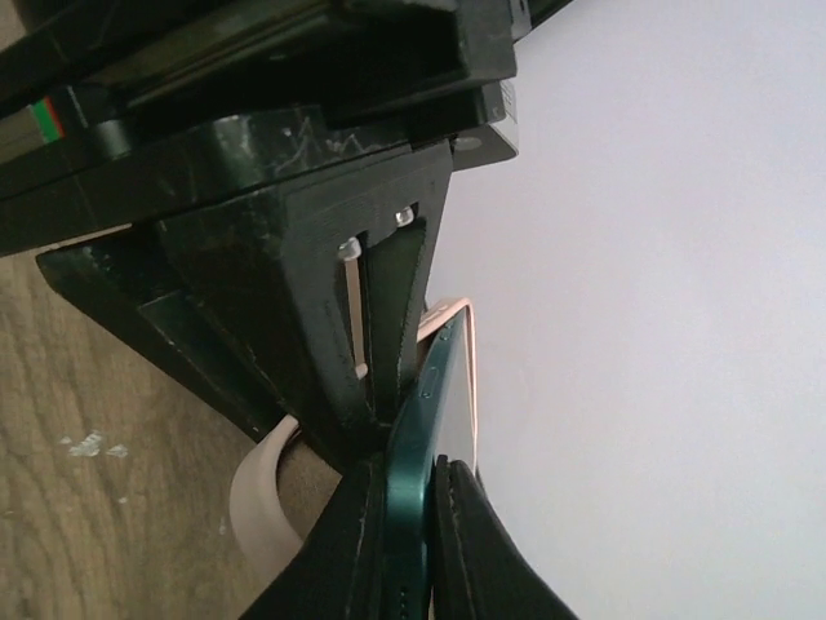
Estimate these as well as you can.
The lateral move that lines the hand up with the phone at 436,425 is 0.004 m right.
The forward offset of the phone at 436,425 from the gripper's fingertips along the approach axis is 0.010 m.
